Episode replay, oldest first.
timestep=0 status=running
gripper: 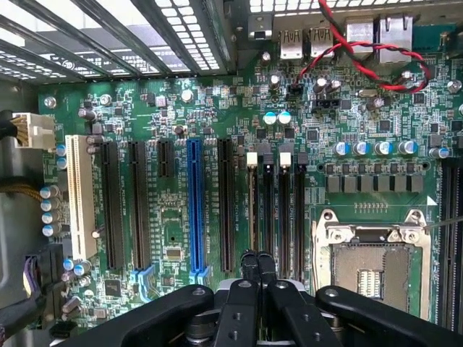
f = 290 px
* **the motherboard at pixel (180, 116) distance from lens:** 196 mm
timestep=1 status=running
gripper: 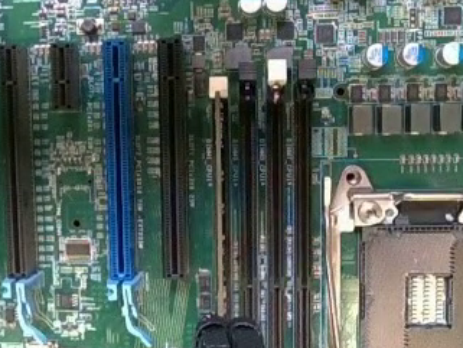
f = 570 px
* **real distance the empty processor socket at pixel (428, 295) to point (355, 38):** 101 mm
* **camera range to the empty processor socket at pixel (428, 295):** 222 mm
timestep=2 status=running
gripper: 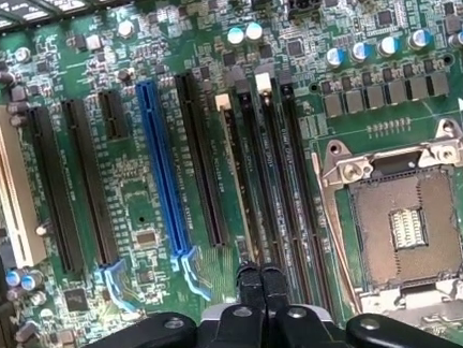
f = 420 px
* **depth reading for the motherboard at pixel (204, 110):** 218 mm
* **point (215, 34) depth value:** 214 mm
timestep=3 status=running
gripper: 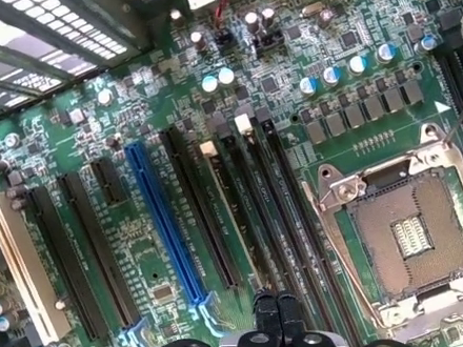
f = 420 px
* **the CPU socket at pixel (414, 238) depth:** 211 mm
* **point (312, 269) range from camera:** 216 mm
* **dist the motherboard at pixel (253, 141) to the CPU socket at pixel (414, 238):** 97 mm
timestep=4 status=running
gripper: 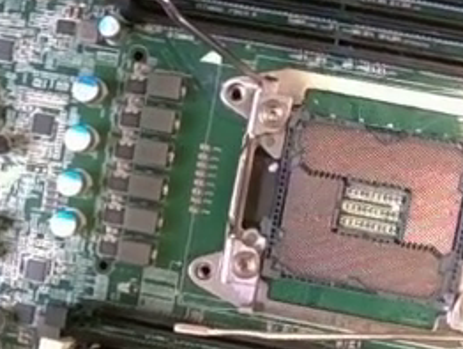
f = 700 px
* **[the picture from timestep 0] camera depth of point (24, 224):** 197 mm
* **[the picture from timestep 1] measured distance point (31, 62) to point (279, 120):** 99 mm
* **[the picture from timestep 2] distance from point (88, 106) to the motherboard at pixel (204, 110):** 63 mm
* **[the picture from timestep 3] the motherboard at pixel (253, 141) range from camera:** 213 mm
